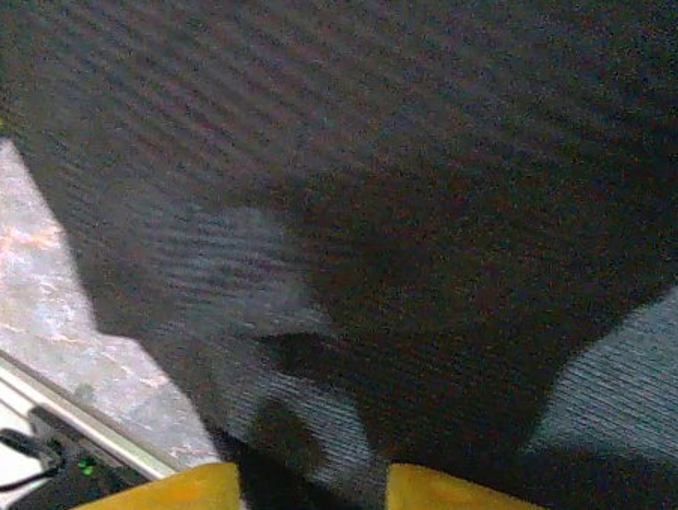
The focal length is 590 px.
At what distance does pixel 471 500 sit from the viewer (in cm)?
7.7

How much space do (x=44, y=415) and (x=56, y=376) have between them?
5.3 centimetres

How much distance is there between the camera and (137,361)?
1.152 feet

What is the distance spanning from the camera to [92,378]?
0.396 metres

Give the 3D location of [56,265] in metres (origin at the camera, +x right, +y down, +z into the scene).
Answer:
(-0.184, 0.007, 0.373)

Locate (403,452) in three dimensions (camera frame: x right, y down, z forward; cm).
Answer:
(1.1, 3.4, 10.1)

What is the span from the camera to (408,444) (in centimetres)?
10.0

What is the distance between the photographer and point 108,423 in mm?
406

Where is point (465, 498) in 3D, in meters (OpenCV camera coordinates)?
(0.017, 0.032, 0.077)

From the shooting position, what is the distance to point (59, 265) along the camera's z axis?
0.370m

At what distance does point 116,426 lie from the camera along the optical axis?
0.401 m

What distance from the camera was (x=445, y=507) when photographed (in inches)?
2.94

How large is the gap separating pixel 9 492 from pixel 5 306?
0.463ft

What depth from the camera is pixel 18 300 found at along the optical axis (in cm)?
42.7
